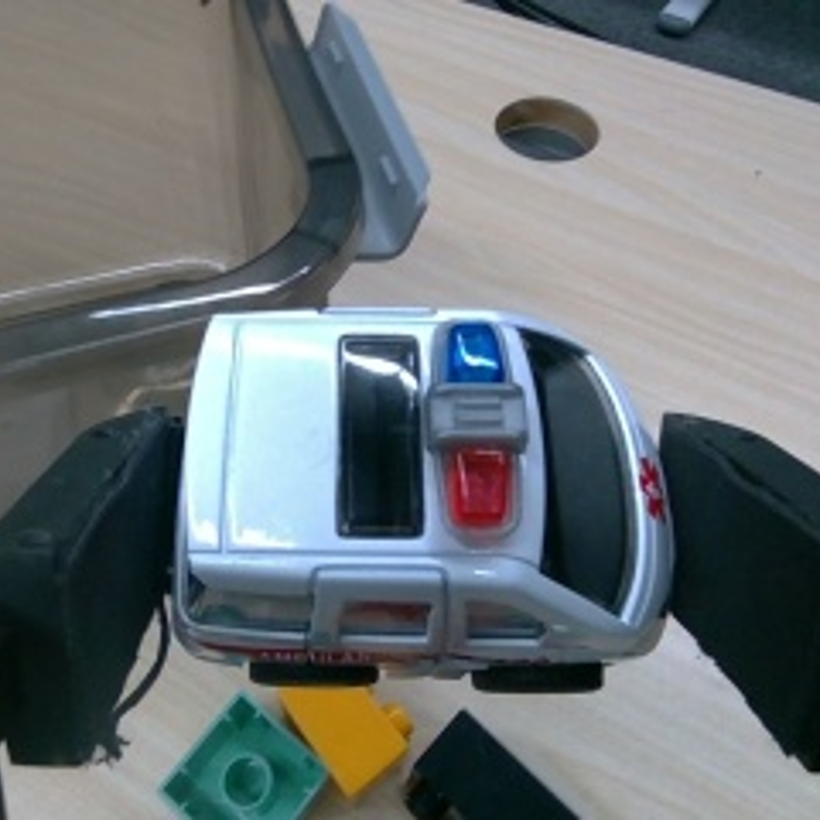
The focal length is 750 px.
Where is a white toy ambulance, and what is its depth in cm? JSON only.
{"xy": [418, 497], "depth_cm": 7.6}
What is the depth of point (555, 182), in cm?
33.7
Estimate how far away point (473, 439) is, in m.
0.074
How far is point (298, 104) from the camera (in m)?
0.164
